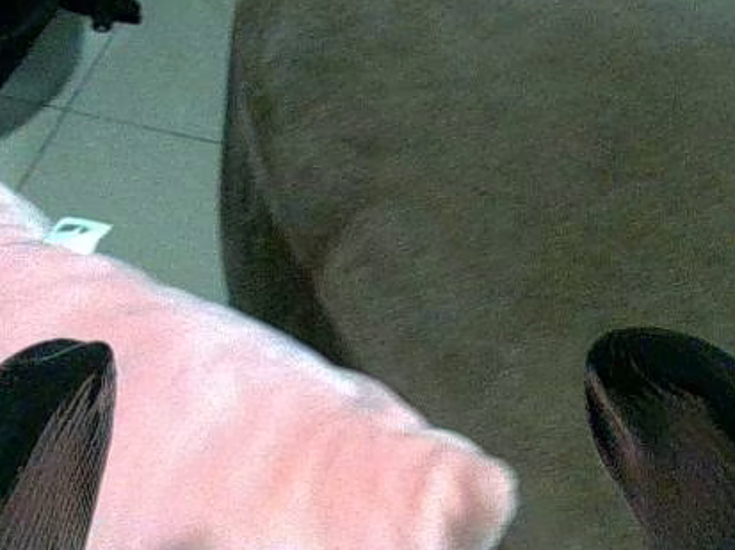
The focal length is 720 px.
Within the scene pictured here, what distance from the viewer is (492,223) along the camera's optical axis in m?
0.25

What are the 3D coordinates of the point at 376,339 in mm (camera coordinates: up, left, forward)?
(-22, -3, 247)

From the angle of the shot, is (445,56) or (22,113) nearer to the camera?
(445,56)

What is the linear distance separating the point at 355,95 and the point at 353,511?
0.17m

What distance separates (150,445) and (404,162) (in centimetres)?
13.3

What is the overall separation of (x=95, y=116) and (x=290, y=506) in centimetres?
75.0

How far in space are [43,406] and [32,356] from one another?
15 millimetres

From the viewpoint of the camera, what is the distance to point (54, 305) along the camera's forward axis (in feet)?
0.83

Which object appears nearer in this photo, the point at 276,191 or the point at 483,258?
the point at 483,258

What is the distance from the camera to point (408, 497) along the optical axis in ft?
0.62

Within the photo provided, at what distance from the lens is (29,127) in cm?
80.2

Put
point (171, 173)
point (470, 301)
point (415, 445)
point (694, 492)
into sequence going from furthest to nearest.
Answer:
1. point (171, 173)
2. point (470, 301)
3. point (415, 445)
4. point (694, 492)

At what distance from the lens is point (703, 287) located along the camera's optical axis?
8.99 inches

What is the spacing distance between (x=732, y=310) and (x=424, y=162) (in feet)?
0.36

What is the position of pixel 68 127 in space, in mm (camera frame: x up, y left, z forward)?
(172, 348, 811)

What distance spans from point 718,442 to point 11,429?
0.07m

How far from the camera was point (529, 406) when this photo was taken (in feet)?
0.72

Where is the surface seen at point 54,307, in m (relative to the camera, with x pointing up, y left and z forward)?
(-0.012, 0.115, 0.252)

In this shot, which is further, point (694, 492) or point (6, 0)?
point (6, 0)

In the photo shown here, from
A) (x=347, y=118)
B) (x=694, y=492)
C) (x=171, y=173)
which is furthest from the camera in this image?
(x=171, y=173)

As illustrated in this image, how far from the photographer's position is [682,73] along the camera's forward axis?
0.953 ft

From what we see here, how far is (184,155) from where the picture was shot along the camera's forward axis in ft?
2.67

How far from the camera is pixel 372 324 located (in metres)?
0.25
